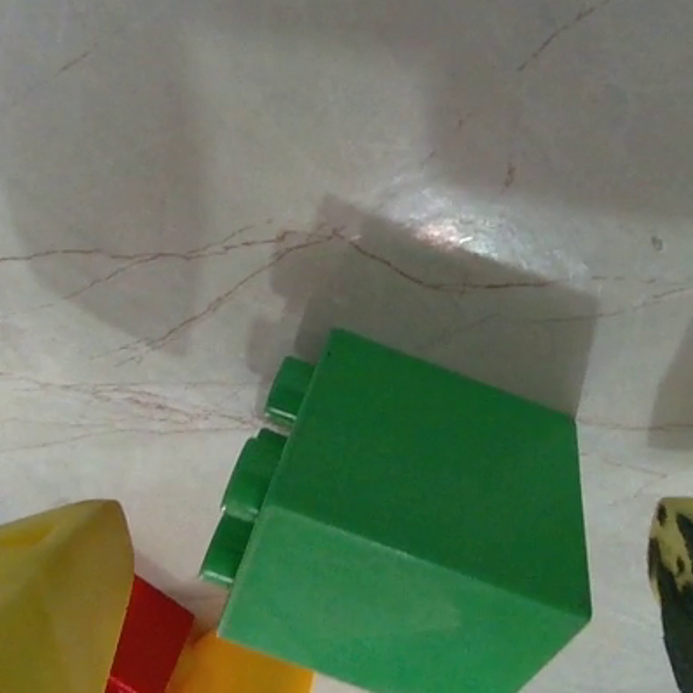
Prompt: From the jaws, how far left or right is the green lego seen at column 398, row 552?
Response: Right by 0.001 m.

